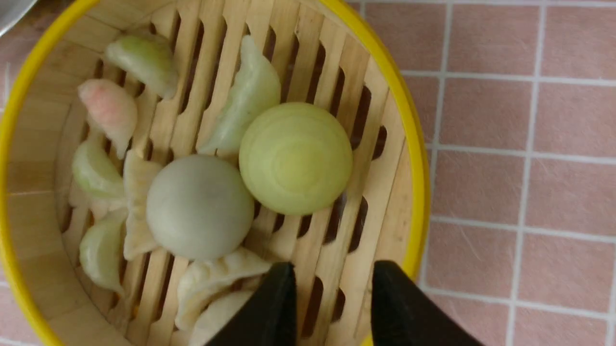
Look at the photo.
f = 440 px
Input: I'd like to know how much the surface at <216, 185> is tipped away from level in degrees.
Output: 40
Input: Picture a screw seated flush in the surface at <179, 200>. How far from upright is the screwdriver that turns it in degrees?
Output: 20
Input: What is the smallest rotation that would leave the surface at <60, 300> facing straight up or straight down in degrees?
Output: 82
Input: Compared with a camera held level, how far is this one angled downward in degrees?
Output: 77
